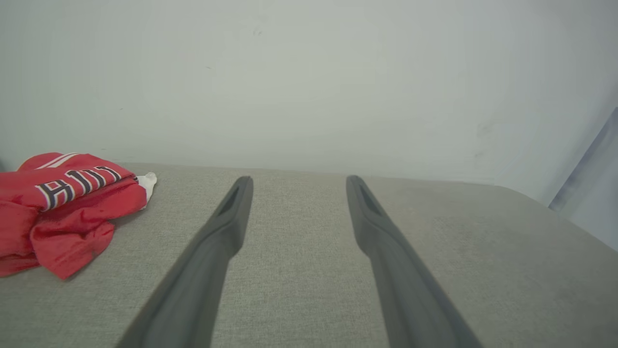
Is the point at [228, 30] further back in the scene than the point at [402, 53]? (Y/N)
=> N
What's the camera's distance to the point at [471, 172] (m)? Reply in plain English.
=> The depth of the point at [471, 172] is 0.816 m.
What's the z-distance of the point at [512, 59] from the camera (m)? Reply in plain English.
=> The camera is separated from the point at [512, 59] by 0.655 m.
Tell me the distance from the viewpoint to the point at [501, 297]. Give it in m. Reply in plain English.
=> Measured from the camera, the point at [501, 297] is 0.265 m away.
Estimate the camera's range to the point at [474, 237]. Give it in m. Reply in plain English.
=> The point at [474, 237] sits 0.359 m from the camera.
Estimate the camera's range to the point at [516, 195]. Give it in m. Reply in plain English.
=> The picture puts the point at [516, 195] at a depth of 0.574 m.
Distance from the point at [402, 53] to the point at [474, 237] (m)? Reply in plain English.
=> Taking depth into account, the point at [474, 237] and the point at [402, 53] are 0.467 m apart.
